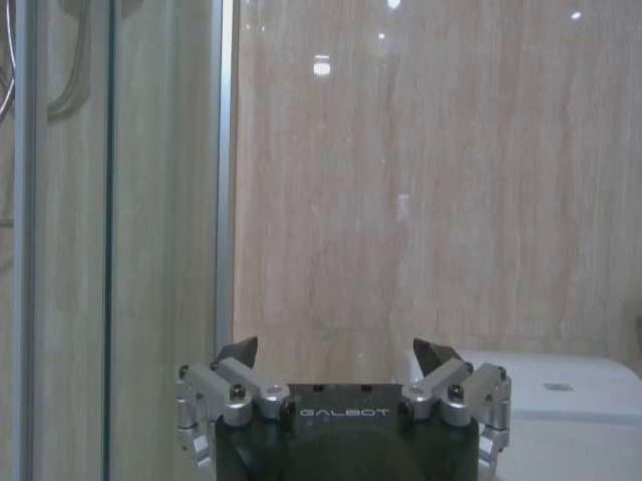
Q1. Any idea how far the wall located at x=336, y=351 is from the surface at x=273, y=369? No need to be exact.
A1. Approximately 15 centimeters.

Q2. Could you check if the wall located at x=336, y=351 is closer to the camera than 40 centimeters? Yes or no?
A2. No

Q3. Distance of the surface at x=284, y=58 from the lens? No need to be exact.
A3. Close to 76 centimeters.

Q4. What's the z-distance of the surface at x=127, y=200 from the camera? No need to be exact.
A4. I'd say 38 centimeters.

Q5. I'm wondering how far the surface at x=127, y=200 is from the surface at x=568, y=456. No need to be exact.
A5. 59 centimeters

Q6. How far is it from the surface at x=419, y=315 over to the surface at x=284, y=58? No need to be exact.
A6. Around 55 centimeters.

